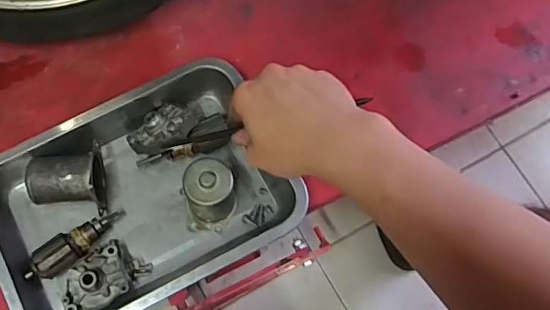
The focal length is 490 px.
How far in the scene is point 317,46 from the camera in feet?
2.007

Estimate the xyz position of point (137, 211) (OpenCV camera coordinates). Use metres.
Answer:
(-0.151, 0.061, 0.523)

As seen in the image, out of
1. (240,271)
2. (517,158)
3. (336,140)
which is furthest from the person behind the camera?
(517,158)

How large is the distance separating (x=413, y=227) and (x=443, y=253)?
0.025 meters

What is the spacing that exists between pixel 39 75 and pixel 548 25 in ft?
1.977

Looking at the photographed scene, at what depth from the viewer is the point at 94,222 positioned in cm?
48.9

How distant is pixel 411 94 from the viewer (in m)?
0.601

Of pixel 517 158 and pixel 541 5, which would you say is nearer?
pixel 541 5

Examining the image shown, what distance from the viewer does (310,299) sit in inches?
32.98

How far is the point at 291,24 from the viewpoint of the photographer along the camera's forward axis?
0.618 metres

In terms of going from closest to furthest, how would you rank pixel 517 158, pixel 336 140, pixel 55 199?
pixel 336 140 < pixel 55 199 < pixel 517 158

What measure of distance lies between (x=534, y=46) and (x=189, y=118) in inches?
16.40

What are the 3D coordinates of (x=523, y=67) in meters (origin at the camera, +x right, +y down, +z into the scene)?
(0.280, -0.097, 0.620)

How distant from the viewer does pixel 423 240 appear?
330 millimetres

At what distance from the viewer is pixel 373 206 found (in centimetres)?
33.9

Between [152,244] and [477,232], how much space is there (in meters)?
0.322

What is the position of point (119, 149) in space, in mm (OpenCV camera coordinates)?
(-177, -6, 542)

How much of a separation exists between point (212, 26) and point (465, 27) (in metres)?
0.299

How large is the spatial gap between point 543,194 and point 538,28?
395 mm

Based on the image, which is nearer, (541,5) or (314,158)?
(314,158)

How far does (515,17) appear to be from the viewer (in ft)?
2.103

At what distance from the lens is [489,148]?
0.939 m
